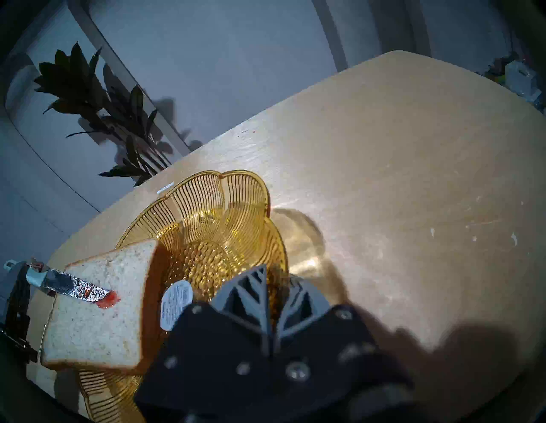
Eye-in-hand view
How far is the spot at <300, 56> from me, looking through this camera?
123.9 centimeters
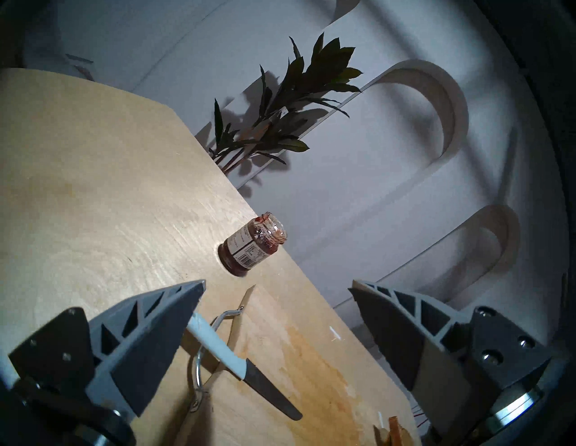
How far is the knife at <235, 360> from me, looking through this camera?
18.8 centimeters
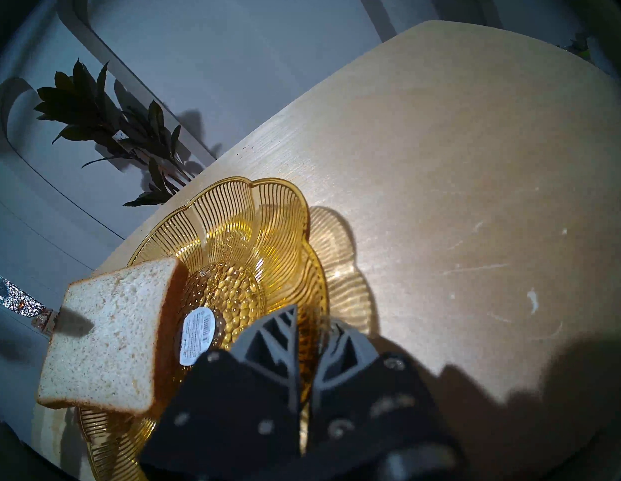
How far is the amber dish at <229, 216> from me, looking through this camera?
19.3 centimeters
